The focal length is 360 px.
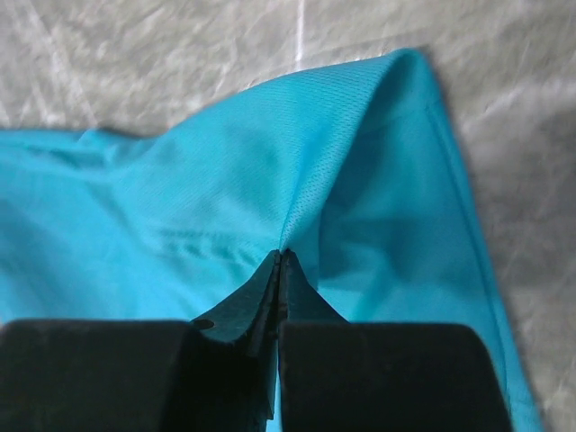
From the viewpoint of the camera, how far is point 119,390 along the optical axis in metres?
0.030

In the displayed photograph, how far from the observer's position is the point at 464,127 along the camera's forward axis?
0.118 m

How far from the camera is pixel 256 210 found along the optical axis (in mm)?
172

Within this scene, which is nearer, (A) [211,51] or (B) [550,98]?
(B) [550,98]

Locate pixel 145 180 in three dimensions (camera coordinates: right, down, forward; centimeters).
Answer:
(-8.7, -2.0, 20.5)

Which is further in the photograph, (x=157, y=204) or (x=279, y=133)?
(x=157, y=204)

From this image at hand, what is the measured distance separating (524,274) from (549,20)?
8.2 centimetres

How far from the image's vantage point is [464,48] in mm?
110

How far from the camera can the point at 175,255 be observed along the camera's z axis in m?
0.217

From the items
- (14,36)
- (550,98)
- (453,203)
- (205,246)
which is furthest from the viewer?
(14,36)

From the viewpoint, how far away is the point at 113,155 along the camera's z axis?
210 mm

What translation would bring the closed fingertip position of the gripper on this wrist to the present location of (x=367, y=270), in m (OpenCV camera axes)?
(0.037, 0.006, 0.005)

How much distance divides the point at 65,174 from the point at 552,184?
0.275 meters

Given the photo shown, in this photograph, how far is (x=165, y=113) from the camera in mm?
184

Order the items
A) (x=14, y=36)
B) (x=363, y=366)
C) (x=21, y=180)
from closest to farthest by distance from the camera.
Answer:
1. (x=363, y=366)
2. (x=14, y=36)
3. (x=21, y=180)

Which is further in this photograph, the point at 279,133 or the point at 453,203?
the point at 279,133

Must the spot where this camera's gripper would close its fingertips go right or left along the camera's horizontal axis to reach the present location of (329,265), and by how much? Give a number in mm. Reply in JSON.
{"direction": "right", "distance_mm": 21}

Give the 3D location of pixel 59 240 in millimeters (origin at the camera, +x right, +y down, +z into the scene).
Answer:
(-197, 22, 294)

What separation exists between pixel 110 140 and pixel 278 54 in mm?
126

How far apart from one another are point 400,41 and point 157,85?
0.401 feet

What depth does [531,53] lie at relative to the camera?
102 millimetres

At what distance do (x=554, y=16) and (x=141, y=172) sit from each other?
195 mm

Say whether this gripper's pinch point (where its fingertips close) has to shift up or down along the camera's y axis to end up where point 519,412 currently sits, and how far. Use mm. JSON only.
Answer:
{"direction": "down", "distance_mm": 64}

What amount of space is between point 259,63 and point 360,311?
0.119m

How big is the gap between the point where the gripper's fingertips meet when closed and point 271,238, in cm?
2.6

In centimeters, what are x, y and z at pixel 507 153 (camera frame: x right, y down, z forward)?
(6.9, -2.0, 11.5)

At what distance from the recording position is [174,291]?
235 mm
